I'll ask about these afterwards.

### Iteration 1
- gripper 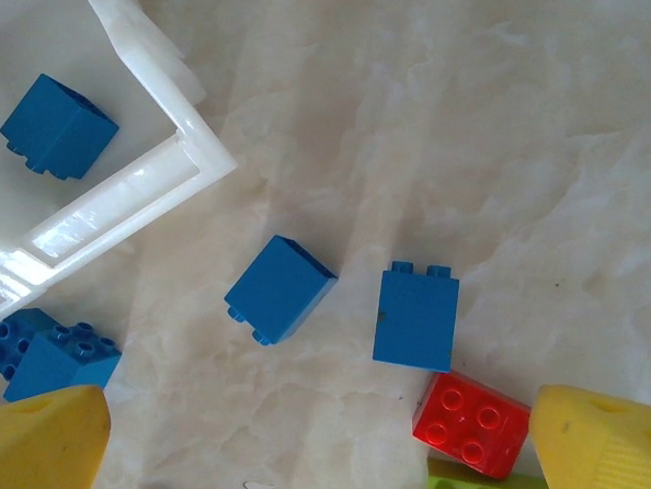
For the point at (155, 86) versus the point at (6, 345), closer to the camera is the point at (155, 86).
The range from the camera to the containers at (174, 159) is 7.6 inches.
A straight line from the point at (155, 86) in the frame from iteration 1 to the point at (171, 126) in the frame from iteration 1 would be 2.8 inches long.

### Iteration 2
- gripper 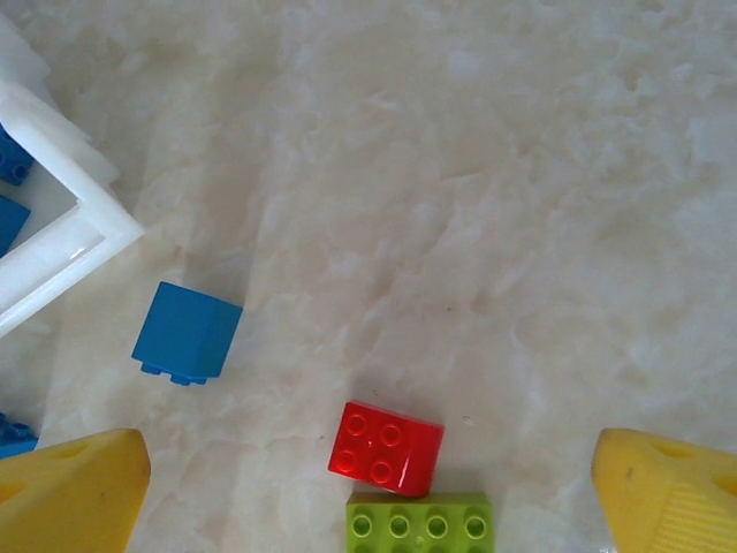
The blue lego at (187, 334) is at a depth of 8.2 inches.
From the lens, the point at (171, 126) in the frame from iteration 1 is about 9.4 inches away.
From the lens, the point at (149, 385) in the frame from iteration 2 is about 9.4 inches away.

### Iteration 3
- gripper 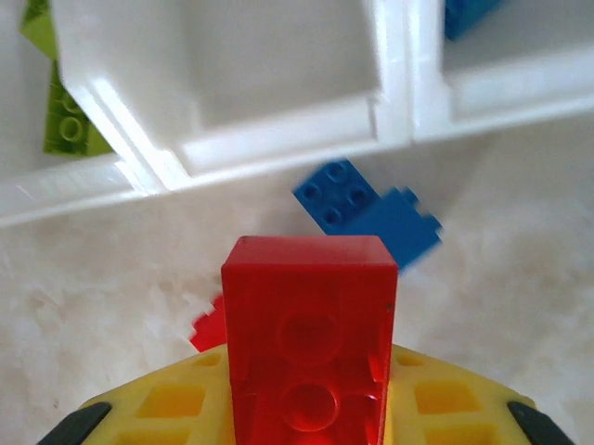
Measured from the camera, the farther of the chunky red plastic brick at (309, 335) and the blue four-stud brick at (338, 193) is the blue four-stud brick.

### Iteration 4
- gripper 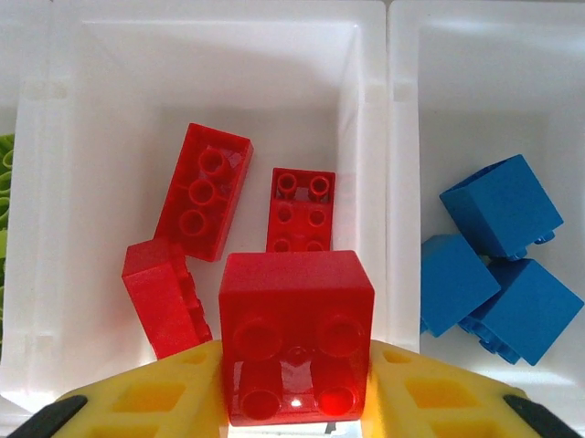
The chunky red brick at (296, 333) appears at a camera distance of 3.0 inches.
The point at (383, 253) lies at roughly 4.8 inches from the camera.
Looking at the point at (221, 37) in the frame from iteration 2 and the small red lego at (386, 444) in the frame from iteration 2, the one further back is the point at (221, 37) in the frame from iteration 2.
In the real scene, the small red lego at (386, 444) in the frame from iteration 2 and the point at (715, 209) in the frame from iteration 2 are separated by 7.9 inches, point to point.
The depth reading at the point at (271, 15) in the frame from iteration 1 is 9.2 inches.
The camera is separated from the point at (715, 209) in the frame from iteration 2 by 8.9 inches.
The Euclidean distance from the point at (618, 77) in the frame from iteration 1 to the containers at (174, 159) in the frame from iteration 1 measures 8.2 inches.
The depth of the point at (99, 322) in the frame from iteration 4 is 5.7 inches.
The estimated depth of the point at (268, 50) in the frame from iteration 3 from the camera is 8.0 inches.
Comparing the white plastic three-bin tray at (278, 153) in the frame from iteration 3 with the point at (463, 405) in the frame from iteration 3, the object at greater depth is the white plastic three-bin tray at (278, 153) in the frame from iteration 3.
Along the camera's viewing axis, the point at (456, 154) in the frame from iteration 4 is 7.9 inches out.
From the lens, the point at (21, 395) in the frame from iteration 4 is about 4.8 inches away.
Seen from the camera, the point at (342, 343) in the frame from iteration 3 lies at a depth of 2.6 inches.
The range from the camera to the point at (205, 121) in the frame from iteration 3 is 8.2 inches.
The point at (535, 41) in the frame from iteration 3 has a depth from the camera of 6.9 inches.
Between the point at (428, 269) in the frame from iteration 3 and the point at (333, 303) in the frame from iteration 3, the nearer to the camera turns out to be the point at (333, 303) in the frame from iteration 3.
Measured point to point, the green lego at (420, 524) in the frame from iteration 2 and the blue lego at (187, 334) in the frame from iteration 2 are 5.3 inches apart.
